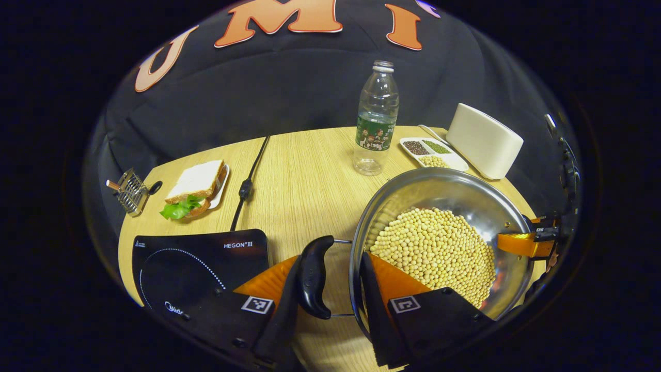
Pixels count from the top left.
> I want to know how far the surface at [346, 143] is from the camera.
~350 mm
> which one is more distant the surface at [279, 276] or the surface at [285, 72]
the surface at [285, 72]
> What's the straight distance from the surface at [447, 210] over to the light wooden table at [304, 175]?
~235 mm
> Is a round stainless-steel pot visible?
yes
